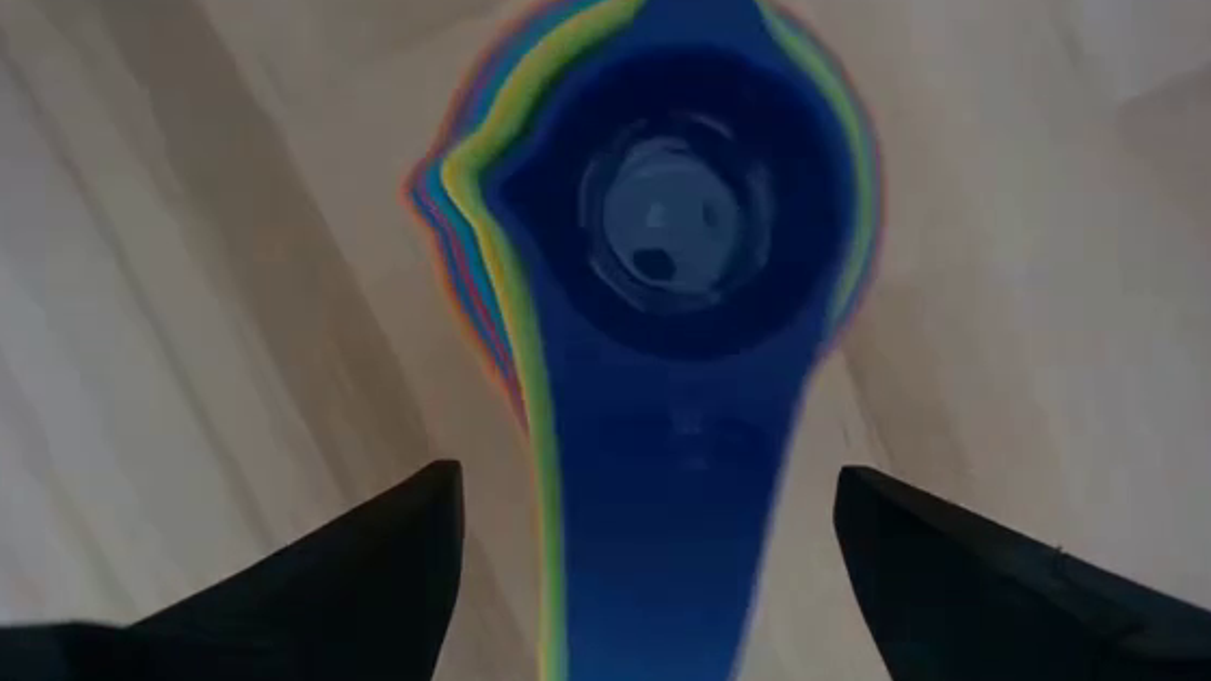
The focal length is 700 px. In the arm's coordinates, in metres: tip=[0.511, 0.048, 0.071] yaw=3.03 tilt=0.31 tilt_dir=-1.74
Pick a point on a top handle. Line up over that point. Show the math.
Top handle: pixel (656, 569)
Spot straight below the gripper: (665, 496)
Error right in the image: about -0.002 m
Error up in the image: about -0.013 m
Image right, in the arm's axes = (cos(yaw), sin(yaw)) = (cos(3.03), sin(3.03)) = (-0.994, 0.111)
Image up, in the arm's axes = (-sin(yaw), cos(yaw)) = (-0.111, -0.994)
Move = error right * image right + error up * image up = -0.002 * (-0.994, 0.111) + (-0.013) * (-0.111, -0.994) = (0.003, 0.013) m
New position = tip + move = (0.511, 0.048) + (0.003, 0.013) = (0.514, 0.061) m
Length of the move = sqrt(0.003^2 + 0.013^2) = 0.013 m
Lined up to begin with (within 0.02 m)? 0.013 < 0.02, so yes
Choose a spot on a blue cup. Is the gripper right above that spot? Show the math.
Blue cup: pixel (667, 202)
Spot straight below the gripper: (665, 496)
Error right in the image: about 0.001 m
Error up in the image: about 0.049 m
Image right, in the arm's axes = (cos(yaw), sin(yaw)) = (cos(3.03), sin(3.03)) = (-0.994, 0.111)
Image up, in the arm's axes = (-sin(yaw), cos(yaw)) = (-0.111, -0.994)
Move = error right * image right + error up * image up = 0.001 * (-0.994, 0.111) + 0.049 * (-0.111, -0.994) = (-0.006, -0.049) m
New position = tip + move = (0.511, 0.048) + (-0.006, -0.049) = (0.505, -0.001) m
Length of the move = sqrt((-0.006)^2 + (-0.049)^2) = 0.049 m
Lined up (within 0.02 m)? 0.049 >= 0.02, so no
